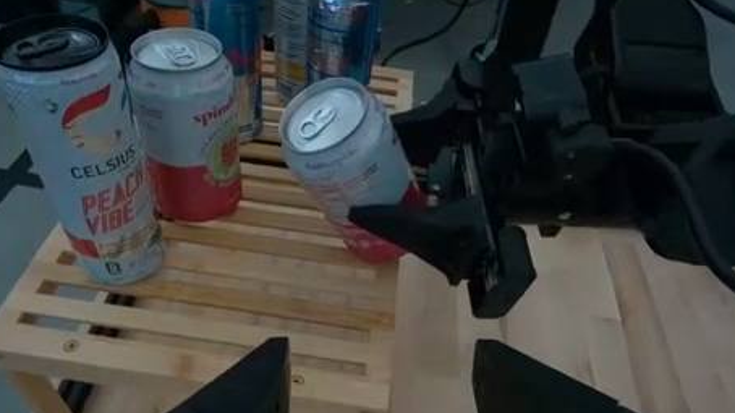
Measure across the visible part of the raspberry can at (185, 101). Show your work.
Real span ≈ 12.8 cm
Edge pixels: (170, 29), (211, 219)
Span in pixels = sqrt((211 - 170)^2 + (219 - 29)^2) = 194 px
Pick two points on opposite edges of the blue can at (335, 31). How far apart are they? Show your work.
Real span ≈ 5.1 cm
Edge pixels: (310, 31), (378, 33)
Span in pixels = sqrt((378 - 310)^2 + (33 - 31)^2) = 68 px
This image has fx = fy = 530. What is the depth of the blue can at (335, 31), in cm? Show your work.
Depth = focal length * real span / span in pixels = 530 * 5.1 / 68 = 39.8 cm
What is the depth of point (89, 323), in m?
0.328
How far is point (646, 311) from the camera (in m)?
0.592
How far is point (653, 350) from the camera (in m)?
0.557
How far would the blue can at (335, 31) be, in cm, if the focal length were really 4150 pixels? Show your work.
Depth = focal length * real span / span in pixels = 4150 * 5.1 / 68 = 311.2 cm
